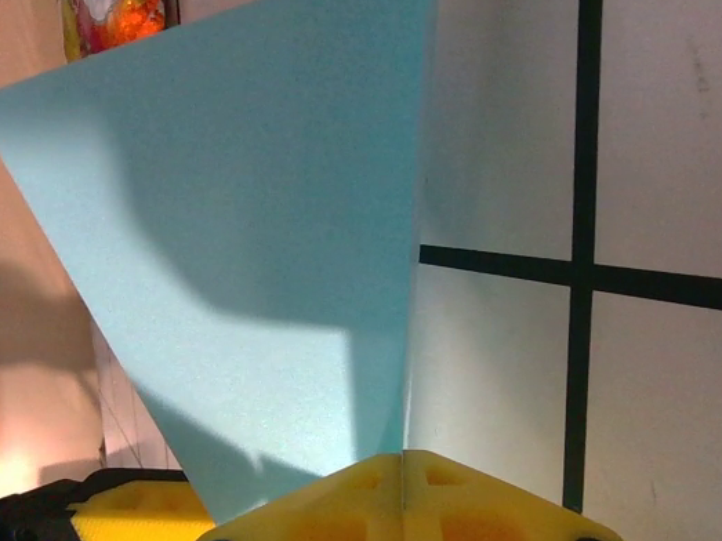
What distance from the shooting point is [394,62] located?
0.10 m

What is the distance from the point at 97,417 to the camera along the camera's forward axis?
26.83 inches

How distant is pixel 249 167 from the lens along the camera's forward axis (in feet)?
0.36

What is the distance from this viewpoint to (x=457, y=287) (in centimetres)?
10.6

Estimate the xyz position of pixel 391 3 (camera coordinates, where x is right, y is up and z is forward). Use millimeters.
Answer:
(5, 47, 95)

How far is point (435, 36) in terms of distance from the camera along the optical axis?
10.2cm

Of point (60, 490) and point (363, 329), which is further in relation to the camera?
point (60, 490)

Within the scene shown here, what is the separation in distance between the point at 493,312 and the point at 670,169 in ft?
0.13

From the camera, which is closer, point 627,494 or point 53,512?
point 627,494

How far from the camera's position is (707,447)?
0.07m

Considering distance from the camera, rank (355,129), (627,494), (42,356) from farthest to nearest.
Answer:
(42,356), (355,129), (627,494)

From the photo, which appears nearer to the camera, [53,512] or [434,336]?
[434,336]

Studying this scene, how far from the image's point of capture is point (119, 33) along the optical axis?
0.23 m

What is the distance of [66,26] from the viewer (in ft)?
0.99

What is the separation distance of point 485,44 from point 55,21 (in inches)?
26.44

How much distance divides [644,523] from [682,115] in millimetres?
58

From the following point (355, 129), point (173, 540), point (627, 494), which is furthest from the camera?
point (173, 540)

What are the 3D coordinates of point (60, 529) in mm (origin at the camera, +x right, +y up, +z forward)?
(-80, -69, 147)

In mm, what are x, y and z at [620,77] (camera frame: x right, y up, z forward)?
(36, 27, 73)

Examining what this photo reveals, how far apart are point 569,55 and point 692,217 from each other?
30mm

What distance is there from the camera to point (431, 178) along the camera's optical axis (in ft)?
0.36

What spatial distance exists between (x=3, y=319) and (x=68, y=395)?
0.374 ft
